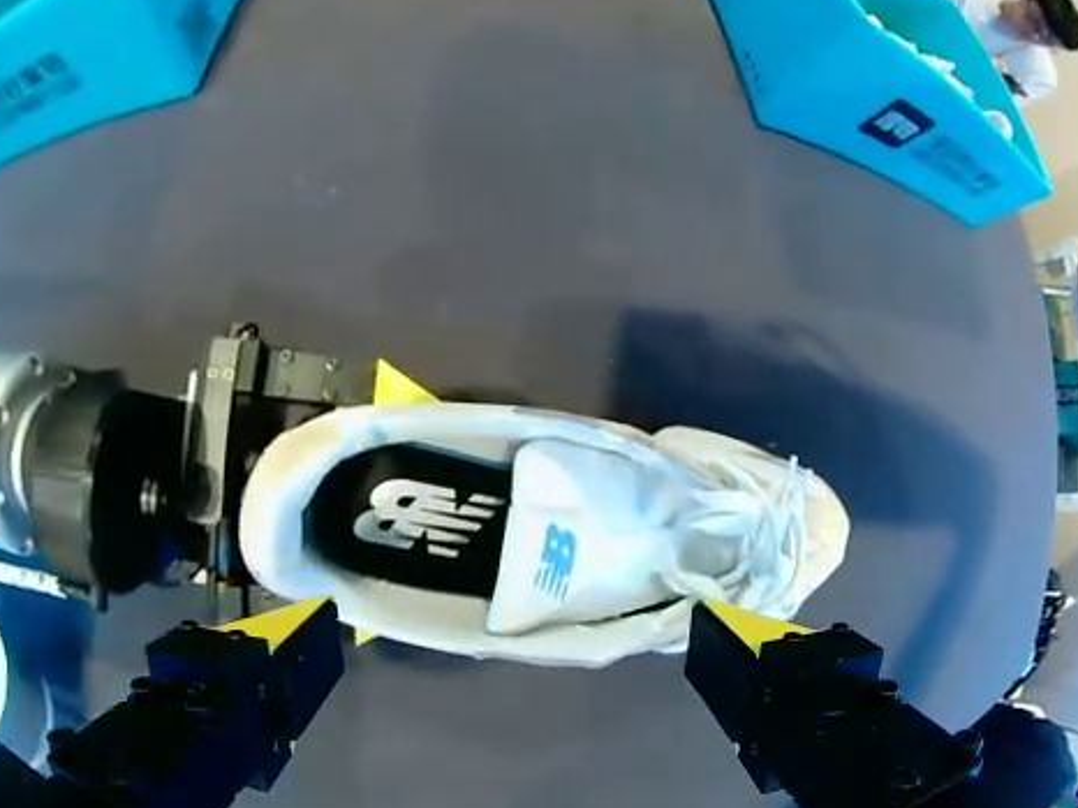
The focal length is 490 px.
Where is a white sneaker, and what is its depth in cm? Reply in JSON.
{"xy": [466, 529], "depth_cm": 20.2}
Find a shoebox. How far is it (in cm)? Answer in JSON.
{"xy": [820, 77], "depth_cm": 21.7}
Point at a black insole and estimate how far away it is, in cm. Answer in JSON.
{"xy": [415, 517], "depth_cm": 19.6}
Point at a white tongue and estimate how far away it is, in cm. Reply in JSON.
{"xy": [588, 540], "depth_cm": 15.5}
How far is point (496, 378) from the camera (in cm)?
24.8
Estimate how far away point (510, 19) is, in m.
0.259
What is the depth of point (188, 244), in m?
0.220
